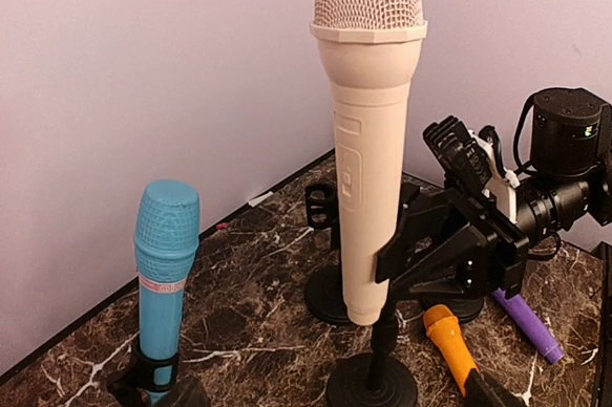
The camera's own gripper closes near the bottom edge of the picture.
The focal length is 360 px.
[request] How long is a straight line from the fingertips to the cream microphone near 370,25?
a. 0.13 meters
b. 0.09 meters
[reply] a
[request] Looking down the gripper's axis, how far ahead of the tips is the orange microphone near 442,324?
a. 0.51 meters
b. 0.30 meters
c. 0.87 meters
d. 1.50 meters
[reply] b
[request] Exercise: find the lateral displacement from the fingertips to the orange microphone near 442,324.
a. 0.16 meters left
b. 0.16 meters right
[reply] b
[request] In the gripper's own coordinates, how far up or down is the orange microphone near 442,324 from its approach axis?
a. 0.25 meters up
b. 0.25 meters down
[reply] b
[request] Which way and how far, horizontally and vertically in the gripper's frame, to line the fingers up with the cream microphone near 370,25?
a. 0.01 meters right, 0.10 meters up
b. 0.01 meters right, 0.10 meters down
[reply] a
